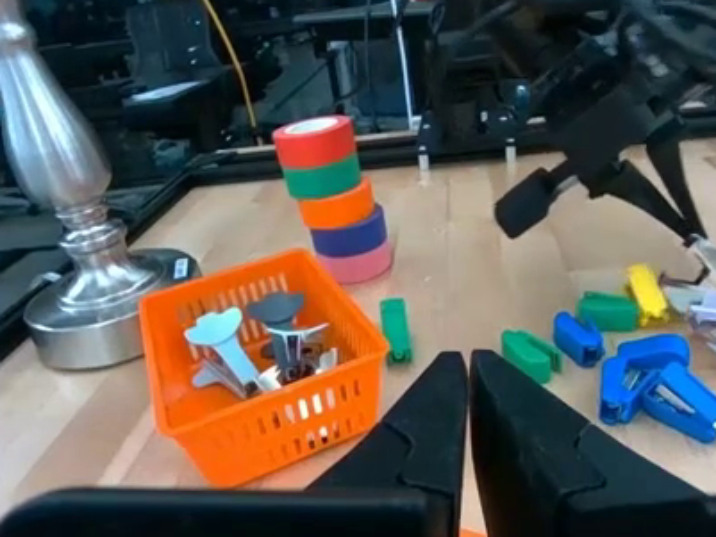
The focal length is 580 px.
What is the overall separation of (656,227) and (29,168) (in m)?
0.47

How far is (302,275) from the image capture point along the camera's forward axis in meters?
0.40

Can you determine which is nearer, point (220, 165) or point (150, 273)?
point (150, 273)

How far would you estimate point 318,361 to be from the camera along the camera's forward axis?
348 millimetres

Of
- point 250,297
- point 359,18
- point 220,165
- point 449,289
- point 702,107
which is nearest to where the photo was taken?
point 250,297

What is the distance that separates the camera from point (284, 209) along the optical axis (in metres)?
0.64

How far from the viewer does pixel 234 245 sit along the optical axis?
1.892 ft

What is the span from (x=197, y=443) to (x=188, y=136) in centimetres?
208.8

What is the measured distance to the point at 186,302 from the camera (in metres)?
0.38

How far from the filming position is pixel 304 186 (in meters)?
0.42

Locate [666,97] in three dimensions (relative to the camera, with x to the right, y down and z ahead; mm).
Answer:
(160, -89, 287)

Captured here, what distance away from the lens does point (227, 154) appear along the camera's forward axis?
83.1 cm

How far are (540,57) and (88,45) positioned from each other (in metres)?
3.19

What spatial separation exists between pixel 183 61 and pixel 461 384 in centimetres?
293.7

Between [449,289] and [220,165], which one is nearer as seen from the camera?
[449,289]

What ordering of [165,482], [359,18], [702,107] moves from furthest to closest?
1. [359,18]
2. [702,107]
3. [165,482]

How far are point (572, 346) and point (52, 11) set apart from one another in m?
3.60

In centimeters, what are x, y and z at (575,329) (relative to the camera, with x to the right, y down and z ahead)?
(13.2, 3.7, 33.9)

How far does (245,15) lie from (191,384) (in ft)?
10.31

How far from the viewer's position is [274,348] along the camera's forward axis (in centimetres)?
34.6

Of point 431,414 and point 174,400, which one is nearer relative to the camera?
point 431,414

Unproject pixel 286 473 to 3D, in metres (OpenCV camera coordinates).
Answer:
(-0.036, 0.104, 0.294)

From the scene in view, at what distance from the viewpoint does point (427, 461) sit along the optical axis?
63mm
